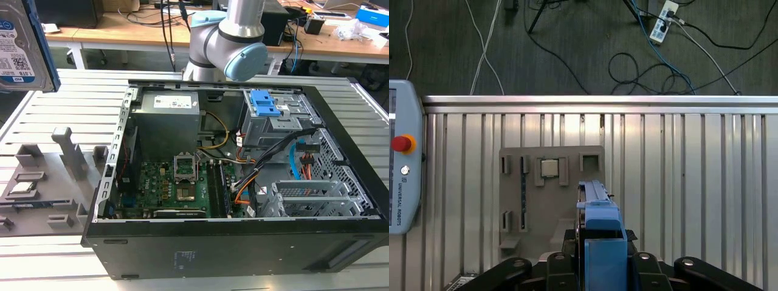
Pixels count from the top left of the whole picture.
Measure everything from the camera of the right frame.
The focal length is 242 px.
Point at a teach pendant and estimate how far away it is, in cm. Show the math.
Location: (401, 164)
Opposite edges: (407, 81), (407, 231)
Size in pixels = 231 - 81 = 150 px
Physical size: about 28.9 cm
Depth = focal length * physical size / size in pixels = 242 * 28.9 / 150 = 46.6 cm
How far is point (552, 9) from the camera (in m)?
1.348
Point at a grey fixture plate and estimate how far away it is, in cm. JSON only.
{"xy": [529, 201], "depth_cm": 47.2}
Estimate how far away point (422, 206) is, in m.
0.484
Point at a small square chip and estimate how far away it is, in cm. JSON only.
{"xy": [548, 168], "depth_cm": 46.3}
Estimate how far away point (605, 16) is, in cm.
134.0
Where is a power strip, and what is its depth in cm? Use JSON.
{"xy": [663, 14], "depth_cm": 129.8}
